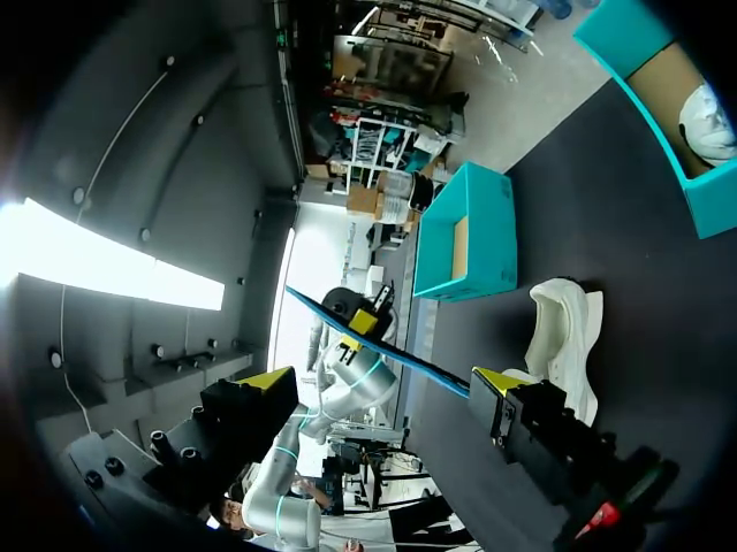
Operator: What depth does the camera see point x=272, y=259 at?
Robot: 4.74 m
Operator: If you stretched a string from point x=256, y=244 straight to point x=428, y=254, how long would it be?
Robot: 4.90 m
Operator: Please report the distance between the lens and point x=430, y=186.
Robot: 1.66 m
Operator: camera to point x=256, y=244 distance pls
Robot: 4.69 m
